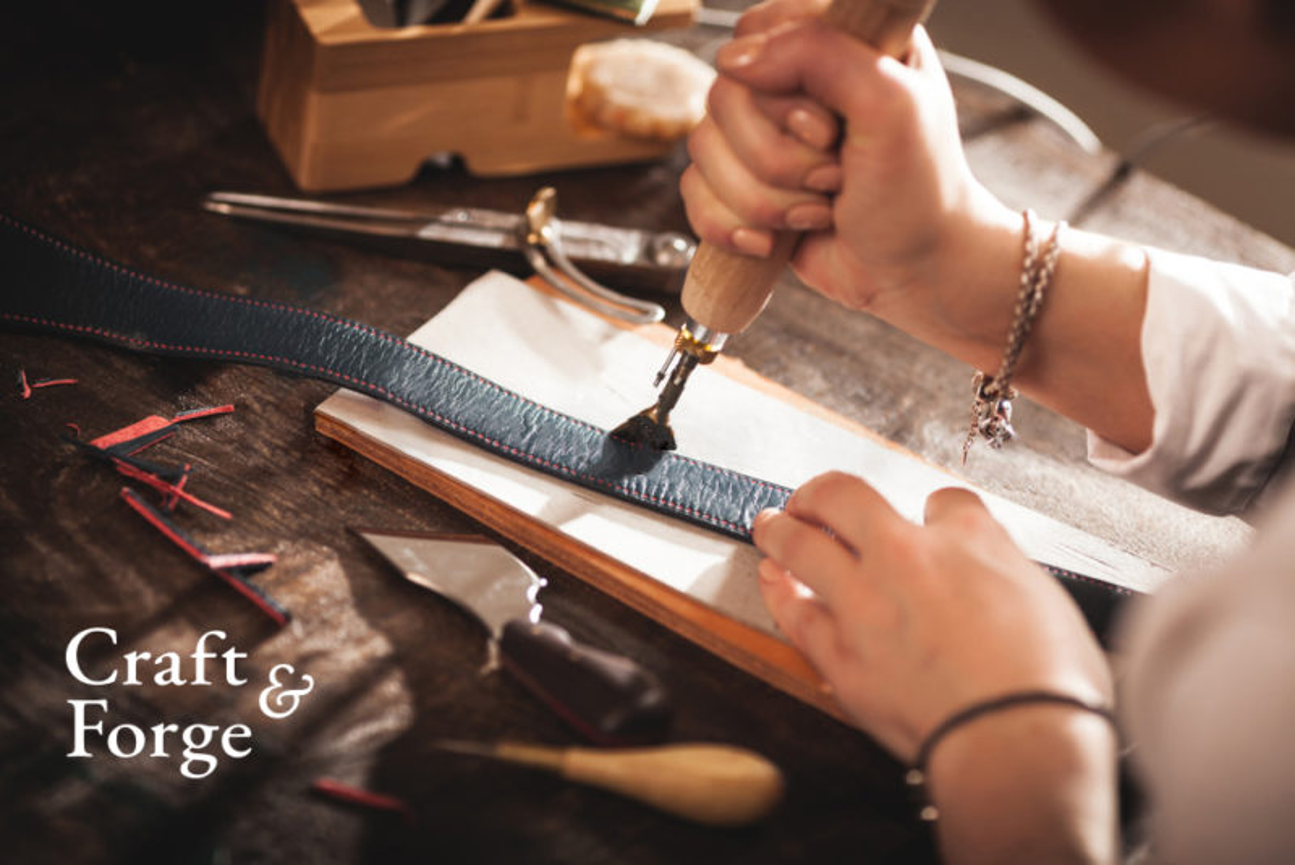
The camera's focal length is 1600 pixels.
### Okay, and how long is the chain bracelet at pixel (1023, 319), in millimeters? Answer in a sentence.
I'd put the chain bracelet at pixel (1023, 319) at 103 mm.

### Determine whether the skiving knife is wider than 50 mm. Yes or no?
No.

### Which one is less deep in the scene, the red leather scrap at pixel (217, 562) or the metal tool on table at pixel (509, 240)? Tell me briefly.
The red leather scrap, by the look of it.

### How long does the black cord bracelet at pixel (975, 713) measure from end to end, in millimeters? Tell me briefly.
Looks like 68 mm.

